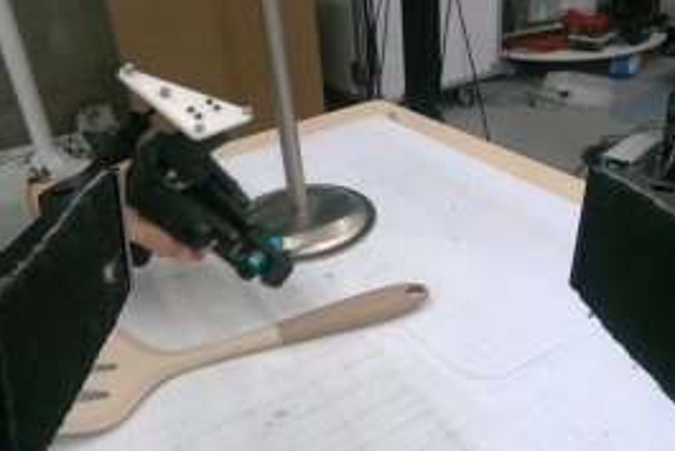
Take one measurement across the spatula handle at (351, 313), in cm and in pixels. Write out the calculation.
Actual size ≈ 11.4 cm
Edges: (281, 334), (427, 291)
Apparent size = √((427 - 281)² + (334 - 291)²) = 152 px
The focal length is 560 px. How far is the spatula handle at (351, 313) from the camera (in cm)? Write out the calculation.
Distance = focal length · actual size / apparent size = 560 · 11.4 / 152 = 42.0 cm
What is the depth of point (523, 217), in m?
0.508
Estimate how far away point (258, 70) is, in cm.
212.0
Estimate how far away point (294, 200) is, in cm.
55.3
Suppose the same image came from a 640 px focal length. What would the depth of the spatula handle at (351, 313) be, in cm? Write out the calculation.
Distance = focal length · actual size / apparent size = 640 · 11.4 / 152 = 48.0 cm
